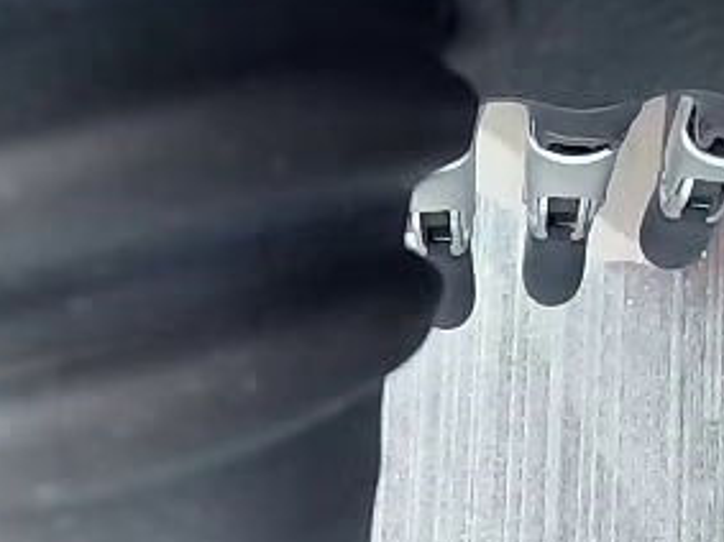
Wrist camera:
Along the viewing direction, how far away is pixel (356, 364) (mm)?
59 mm.
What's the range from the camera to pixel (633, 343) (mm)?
588 mm.
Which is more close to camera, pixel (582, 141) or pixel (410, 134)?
Pixel (410, 134).
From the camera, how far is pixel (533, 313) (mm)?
643 mm.
